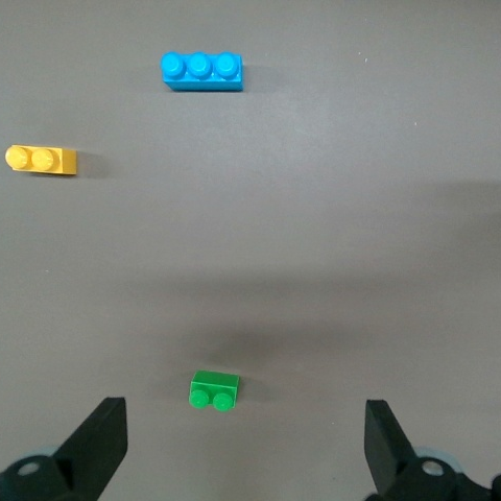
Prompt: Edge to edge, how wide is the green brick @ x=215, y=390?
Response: 6.3 centimetres.

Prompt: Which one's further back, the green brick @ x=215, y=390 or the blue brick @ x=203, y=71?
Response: The green brick.

